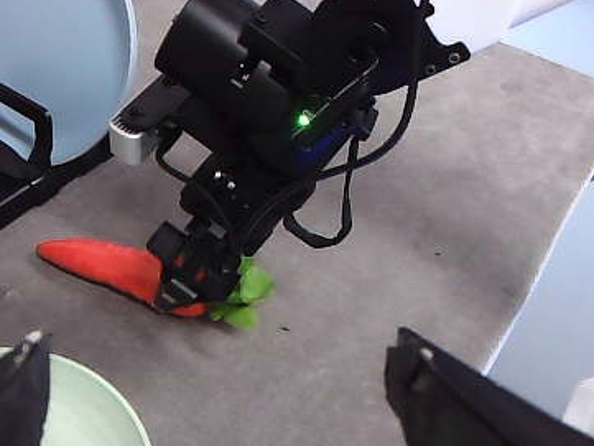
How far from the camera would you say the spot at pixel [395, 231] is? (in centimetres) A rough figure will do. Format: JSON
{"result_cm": 63}
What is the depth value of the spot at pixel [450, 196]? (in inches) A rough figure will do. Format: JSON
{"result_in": 27}
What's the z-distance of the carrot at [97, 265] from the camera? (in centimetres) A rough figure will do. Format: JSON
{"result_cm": 53}
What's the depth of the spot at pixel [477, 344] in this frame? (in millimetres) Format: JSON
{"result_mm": 563}
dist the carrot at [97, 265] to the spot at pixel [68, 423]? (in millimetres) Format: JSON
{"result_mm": 123}
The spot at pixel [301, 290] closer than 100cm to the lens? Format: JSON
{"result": true}
